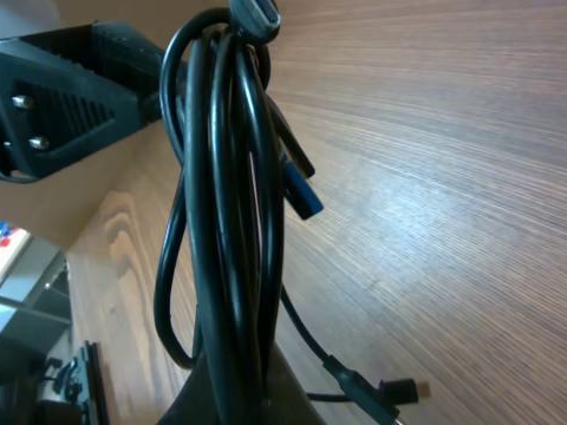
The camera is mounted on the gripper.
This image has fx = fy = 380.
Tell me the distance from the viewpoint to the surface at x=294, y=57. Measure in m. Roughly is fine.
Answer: 0.60 meters.
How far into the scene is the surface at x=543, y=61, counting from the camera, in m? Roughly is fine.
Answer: 0.33 meters.
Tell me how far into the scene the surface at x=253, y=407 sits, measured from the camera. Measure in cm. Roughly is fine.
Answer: 7 centimeters.
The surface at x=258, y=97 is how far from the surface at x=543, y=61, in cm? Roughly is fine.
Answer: 34 centimeters.
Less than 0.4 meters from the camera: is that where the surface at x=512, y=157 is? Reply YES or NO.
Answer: YES.
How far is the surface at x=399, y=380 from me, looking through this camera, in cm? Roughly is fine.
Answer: 28 centimeters.
